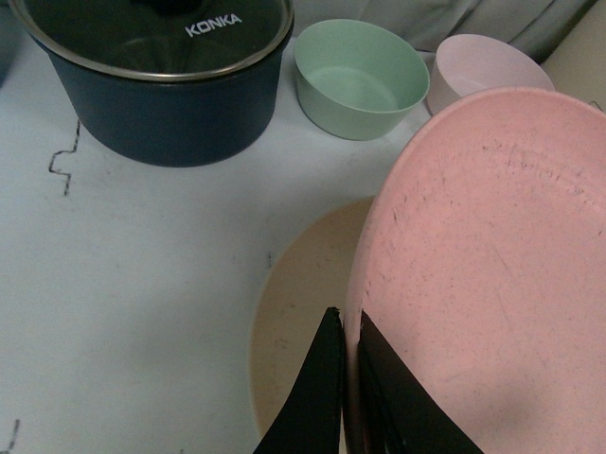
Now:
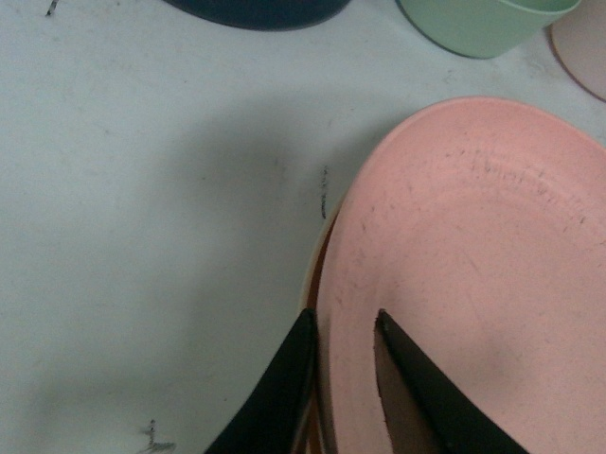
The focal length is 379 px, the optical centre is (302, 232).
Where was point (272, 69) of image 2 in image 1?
[221, 190]
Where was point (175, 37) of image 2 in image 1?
[150, 185]
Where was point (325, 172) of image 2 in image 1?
[270, 256]
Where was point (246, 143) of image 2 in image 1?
[212, 249]
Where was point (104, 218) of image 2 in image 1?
[127, 325]
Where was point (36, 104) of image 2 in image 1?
[69, 259]
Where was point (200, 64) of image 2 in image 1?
[170, 201]
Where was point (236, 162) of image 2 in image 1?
[207, 265]
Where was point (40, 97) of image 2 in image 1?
[71, 254]
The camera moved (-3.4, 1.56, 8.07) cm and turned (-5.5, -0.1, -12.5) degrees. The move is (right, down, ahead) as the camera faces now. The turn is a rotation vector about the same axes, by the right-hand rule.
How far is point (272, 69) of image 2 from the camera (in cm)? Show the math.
In image 1: (221, 190)
Lens distortion: small
With the camera's turn undone = (221, 190) rotated by (5.5, 0.1, 12.5) degrees = (235, 136)
Disparity in y = 136 - 69 = 67 px
Pixels from centre = 136 - 232 = -96 px
Depth = (focal length · move down - pixels from centre · move ahead) / disparity = (379 · 1.56 - (-96) · 8.07) / 67 = (591.24 - (-774.72)) / 67 = 1365.96 / 67 = 20.4 cm
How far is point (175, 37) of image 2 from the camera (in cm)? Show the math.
In image 1: (150, 185)
Lens distortion: small
With the camera's turn undone = (150, 185) rotated by (5.5, 0.1, 12.5) degrees = (166, 115)
Disparity in y = 115 - 37 = 78 px
Pixels from centre = 115 - 232 = -117 px
Depth = (focal length · move down - pixels from centre · move ahead) / disparity = (379 · 1.56 - (-117) · 8.07) / 78 = (591.24 - (-944.19)) / 78 = 1535.43 / 78 = 19.7 cm
